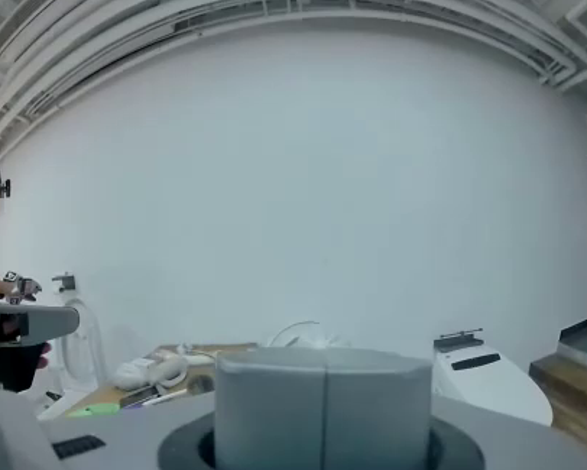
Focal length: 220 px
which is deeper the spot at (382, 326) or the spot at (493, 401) spot at (382, 326)
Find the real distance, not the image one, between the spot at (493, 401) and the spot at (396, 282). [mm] 687
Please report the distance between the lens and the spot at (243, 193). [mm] 1089
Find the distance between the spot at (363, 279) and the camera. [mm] 999
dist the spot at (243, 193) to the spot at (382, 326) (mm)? 961
